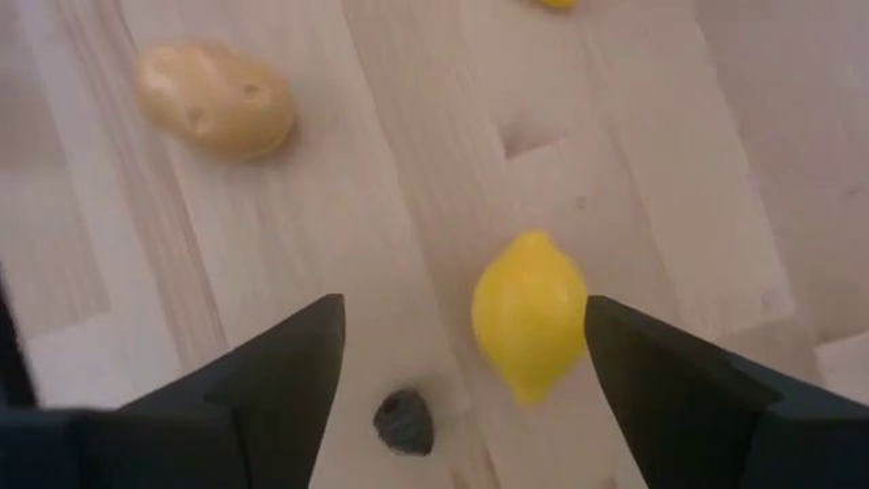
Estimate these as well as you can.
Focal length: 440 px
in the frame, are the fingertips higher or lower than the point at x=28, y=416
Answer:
higher
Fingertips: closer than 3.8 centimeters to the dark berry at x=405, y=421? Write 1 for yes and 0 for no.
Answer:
0
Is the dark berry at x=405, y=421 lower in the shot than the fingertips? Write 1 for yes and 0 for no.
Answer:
1
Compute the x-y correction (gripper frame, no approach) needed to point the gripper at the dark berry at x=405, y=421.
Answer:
left: 2.1 centimeters; down: 6.9 centimeters
